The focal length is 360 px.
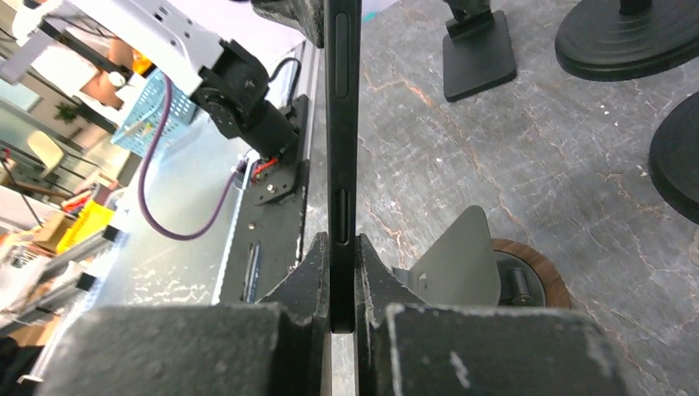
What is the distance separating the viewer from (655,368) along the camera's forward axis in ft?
0.578

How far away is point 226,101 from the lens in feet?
1.325

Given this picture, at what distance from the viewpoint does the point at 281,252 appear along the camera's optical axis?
394 millimetres

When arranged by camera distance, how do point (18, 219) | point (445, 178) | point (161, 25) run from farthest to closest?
point (18, 219)
point (161, 25)
point (445, 178)

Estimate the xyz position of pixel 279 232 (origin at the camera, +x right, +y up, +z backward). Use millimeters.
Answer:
(-80, -38, -414)

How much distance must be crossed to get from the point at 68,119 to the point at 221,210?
11.509 ft

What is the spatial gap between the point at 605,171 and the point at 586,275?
0.077m

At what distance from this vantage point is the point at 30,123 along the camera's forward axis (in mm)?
2902

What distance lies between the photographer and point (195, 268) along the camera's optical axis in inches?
18.64

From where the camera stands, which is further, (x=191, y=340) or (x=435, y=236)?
(x=435, y=236)

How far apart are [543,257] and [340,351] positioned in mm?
201

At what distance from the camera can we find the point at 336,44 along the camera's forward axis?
0.079m

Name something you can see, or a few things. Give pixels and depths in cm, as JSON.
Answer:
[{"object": "grey tilted plate", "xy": [454, 263], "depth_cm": 21.1}]

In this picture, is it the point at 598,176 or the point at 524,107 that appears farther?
the point at 524,107

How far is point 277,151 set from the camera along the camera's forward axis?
1.581ft

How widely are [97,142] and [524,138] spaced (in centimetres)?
383.4

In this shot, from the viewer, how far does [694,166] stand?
199 mm

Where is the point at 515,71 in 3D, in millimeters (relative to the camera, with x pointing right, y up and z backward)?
(158, 120, -333)
